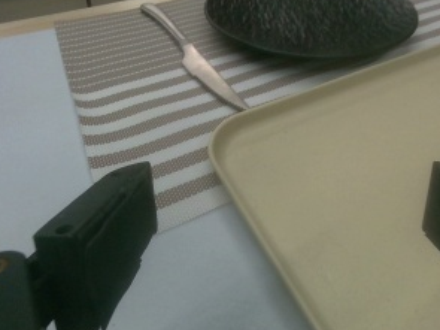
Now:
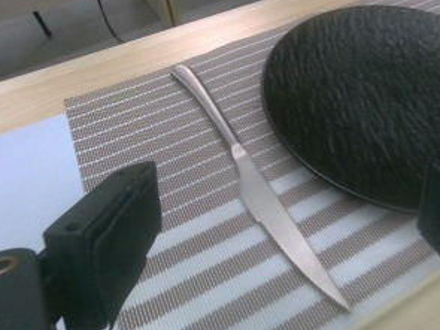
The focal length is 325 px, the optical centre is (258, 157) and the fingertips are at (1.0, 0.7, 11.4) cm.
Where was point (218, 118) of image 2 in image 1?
[173, 30]
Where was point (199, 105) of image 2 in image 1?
[160, 24]
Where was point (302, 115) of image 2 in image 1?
[234, 22]
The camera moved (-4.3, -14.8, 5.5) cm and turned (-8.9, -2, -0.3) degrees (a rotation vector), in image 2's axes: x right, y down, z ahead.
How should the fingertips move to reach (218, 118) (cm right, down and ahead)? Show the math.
Same point in image 1: (173, 30)
Lens distortion: small
Corrected for the turn = (173, 30) rotated by (8.9, 2, 0.3) degrees = (180, -31)
Disparity in y = -31 - 118 = -149 px
Pixels from centre = -31 - 157 = -188 px
Depth = (focal length * move down - pixels from centre * move ahead) / disparity = (325 * (-14.8) - (-188) * 5.5) / (-149) = (-4810 - (-1034)) / (-149) = -3776 / (-149) = 25.3 cm
Right of the camera = (x - centre x) * depth / focal length = (218 - 258) * 25.3 / 325 = -3.1 cm
Down from the camera = (y - centre y) * depth / focal length = (118 - 157) * 25.3 / 325 = -3.0 cm
Offset = (right, down, depth) - fingertips = (-3.1, -3.0, 25.3) - (1.0, 0.7, 11.4) = (-4.1, -3.7, 13.9) cm
Between the fingers? no
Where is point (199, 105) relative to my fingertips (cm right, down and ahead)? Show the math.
Same point in image 1: (160, 24)
Lens distortion: small
Corrected for the turn = (160, 24) rotated by (8.9, 2, 0.3) degrees = (166, -38)
Disparity in y = -38 - 105 = -143 px
Pixels from centre = -38 - 157 = -195 px
Depth = (focal length * move down - pixels from centre * move ahead) / disparity = (325 * (-14.8) - (-195) * 5.5) / (-143) = (-4810 - (-1072.5)) / (-143) = -3737.5 / (-143) = 26.1 cm
Right of the camera = (x - centre x) * depth / focal length = (199 - 258) * 26.1 / 325 = -4.7 cm
Down from the camera = (y - centre y) * depth / focal length = (105 - 157) * 26.1 / 325 = -4.2 cm
Offset = (right, down, depth) - fingertips = (-4.7, -4.2, 26.1) - (1.0, 0.7, 11.4) = (-5.7, -4.9, 14.7) cm
Between the fingers? no
